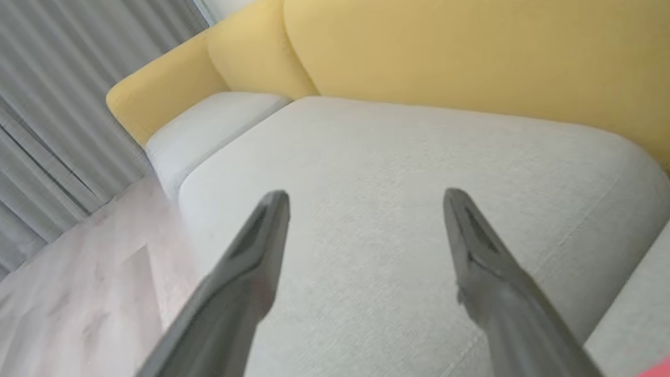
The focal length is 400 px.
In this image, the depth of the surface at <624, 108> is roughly 0.51 metres.
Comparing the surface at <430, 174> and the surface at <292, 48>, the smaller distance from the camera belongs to the surface at <430, 174>.
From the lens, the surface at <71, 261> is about 2.35 metres away.
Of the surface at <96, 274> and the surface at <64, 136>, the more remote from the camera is the surface at <64, 136>.
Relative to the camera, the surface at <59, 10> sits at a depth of 2.68 metres.
